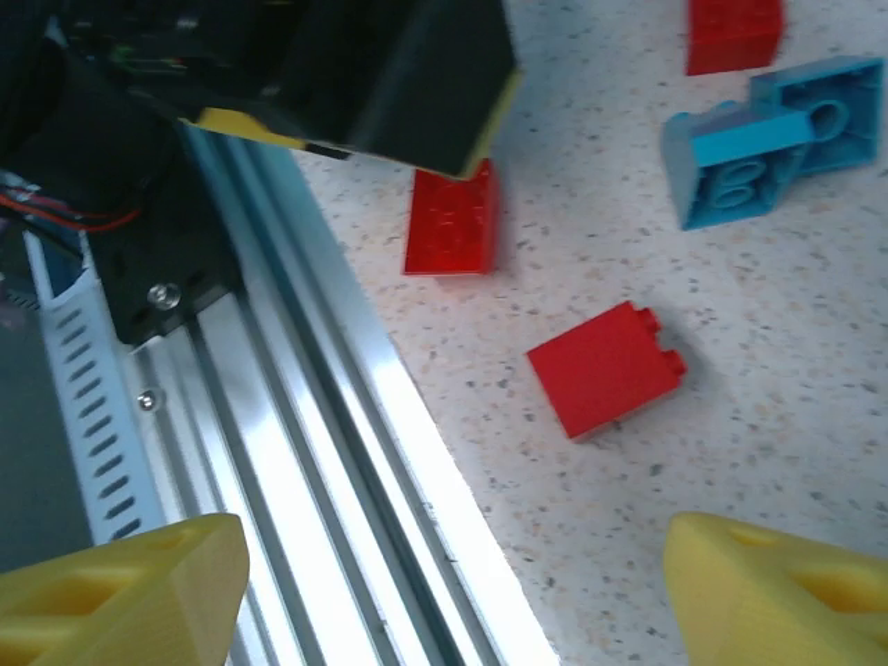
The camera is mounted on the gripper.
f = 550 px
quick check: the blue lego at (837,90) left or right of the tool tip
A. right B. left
A

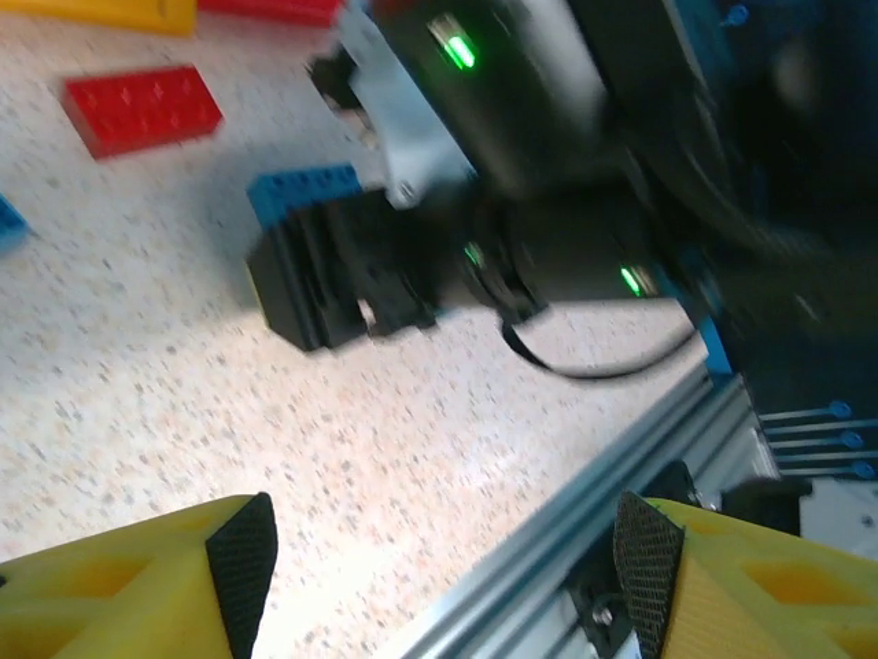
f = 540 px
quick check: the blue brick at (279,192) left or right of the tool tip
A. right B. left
B

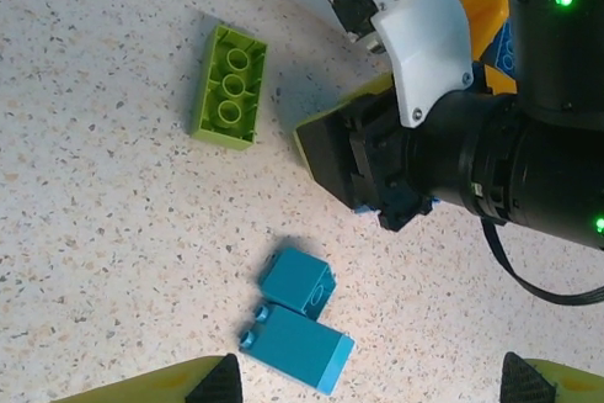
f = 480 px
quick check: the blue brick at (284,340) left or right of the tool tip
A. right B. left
B

